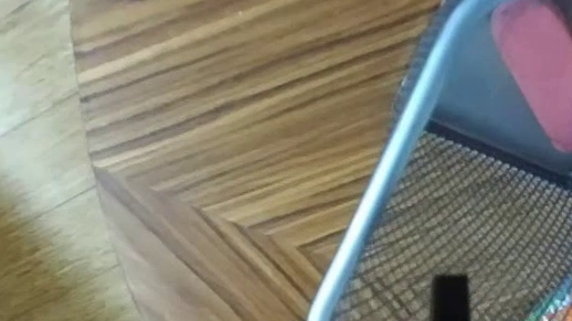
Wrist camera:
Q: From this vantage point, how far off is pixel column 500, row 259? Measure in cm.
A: 27.5 cm
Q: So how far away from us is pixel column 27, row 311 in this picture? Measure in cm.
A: 153.0 cm
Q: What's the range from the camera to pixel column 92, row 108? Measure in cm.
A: 26.6 cm
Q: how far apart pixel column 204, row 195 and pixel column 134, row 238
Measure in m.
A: 0.031 m
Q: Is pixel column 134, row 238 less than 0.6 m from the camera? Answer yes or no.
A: Yes
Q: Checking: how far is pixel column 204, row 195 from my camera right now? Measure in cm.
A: 27.8 cm
